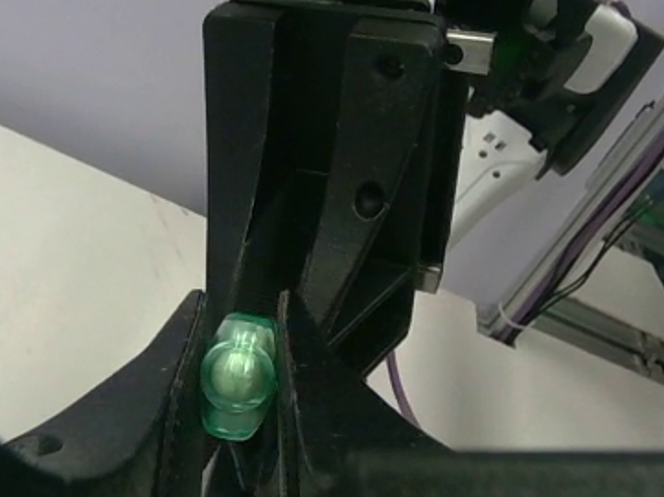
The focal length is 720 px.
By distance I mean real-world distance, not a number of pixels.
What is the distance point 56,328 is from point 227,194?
1.453 feet

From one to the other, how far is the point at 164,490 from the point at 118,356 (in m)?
0.541

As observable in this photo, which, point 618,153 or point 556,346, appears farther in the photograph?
point 556,346

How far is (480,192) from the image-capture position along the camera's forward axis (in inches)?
20.71

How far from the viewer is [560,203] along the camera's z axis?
30.89 inches

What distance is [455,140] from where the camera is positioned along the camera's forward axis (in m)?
0.207

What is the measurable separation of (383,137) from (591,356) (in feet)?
2.671

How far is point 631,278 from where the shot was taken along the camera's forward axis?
112.9cm

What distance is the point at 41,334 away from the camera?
1.867 ft

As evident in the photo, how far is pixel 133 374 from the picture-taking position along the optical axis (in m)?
0.099

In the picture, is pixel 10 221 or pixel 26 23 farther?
pixel 26 23

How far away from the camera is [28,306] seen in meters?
0.584

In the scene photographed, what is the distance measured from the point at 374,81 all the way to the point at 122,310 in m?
0.502

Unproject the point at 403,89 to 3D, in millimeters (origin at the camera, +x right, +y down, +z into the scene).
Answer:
(17, -39, 175)

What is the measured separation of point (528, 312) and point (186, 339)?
75.9 cm

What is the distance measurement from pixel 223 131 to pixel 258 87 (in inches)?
0.62

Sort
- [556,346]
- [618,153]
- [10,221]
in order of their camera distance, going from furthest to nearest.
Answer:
1. [556,346]
2. [618,153]
3. [10,221]

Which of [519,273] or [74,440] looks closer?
[74,440]

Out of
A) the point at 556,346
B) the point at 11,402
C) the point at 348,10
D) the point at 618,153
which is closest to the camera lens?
the point at 348,10

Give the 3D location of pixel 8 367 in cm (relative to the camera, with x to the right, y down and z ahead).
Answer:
(-24.8, 9.1, 53.3)

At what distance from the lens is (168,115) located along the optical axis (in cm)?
76.7

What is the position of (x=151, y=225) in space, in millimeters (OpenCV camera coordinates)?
(-187, -24, 732)

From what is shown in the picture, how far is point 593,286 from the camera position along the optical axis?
1044 millimetres
